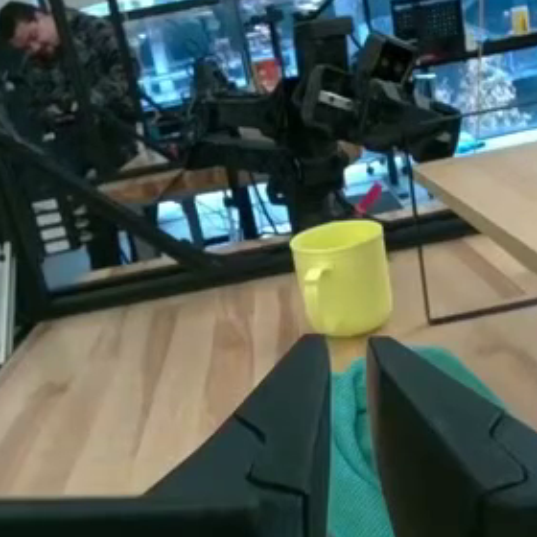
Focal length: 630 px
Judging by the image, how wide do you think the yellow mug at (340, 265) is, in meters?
0.081
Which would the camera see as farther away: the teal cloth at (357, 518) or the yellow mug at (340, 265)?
yellow mug
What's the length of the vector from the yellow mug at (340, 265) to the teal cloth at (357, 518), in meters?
0.261
